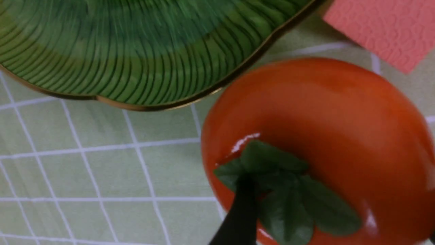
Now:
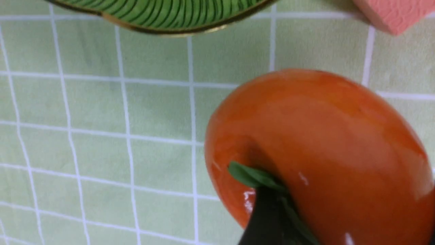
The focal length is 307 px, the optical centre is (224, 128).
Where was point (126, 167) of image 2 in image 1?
[159, 229]
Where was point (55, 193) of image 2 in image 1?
out of view
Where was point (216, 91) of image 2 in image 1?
hidden
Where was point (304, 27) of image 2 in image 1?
hidden
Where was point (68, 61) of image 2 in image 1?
[83, 135]
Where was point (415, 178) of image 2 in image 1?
moved
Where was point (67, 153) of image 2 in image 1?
[102, 221]
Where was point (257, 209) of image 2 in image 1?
on the gripper
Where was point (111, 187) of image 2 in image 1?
out of view
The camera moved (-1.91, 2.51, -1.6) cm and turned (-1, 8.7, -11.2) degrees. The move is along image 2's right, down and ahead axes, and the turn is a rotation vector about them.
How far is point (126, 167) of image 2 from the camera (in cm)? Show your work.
In image 1: (159, 229)
Lens distortion: small
With the camera's turn undone = (159, 229) rotated by (1, -8.7, 11.2) degrees = (90, 208)
Parallax in y = 208 - 167 = 41 px
Pixels from centre = 208 - 128 = 80 px
Depth = (focal length × move down - pixels from centre × move ahead) / parallax = (307 × 2.51 - 80 × (-1.6)) / 41 = (770.57 - (-128)) / 41 = 898.57 / 41 = 21.9 cm
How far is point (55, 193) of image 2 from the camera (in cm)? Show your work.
In image 1: out of view, so can't triangulate
Depth ≈ 25.1 cm
